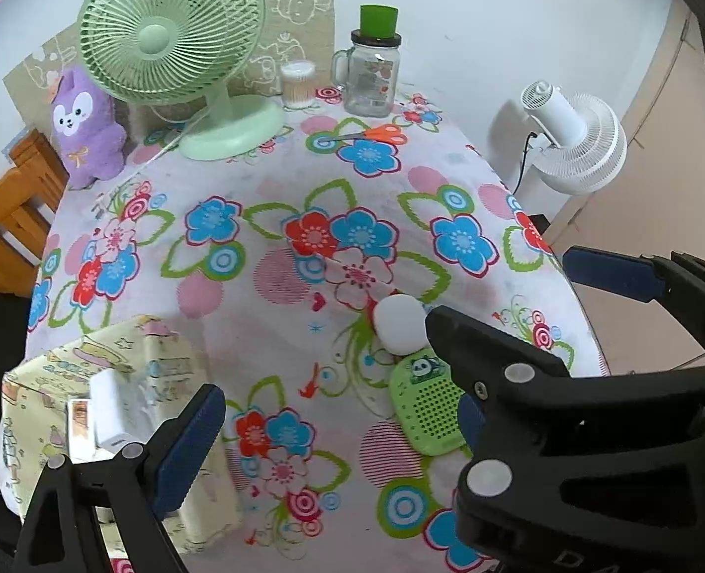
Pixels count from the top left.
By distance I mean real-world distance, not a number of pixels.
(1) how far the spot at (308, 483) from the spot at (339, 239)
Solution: Roughly 23.6 centimetres.
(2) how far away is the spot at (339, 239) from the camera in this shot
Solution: Close to 31.9 centimetres.
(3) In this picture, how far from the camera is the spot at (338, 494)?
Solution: About 20.5 centimetres from the camera.
